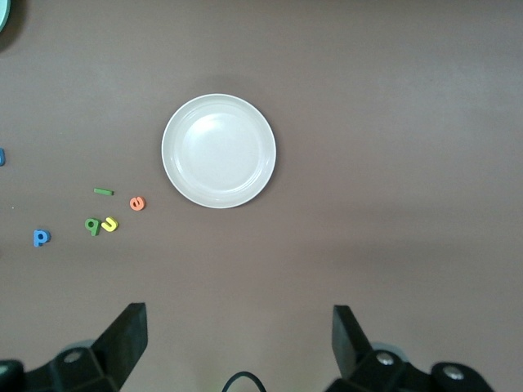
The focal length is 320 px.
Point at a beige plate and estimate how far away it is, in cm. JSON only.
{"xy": [218, 151], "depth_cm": 57.0}
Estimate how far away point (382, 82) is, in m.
0.552
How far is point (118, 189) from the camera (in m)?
0.587
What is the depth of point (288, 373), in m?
0.661
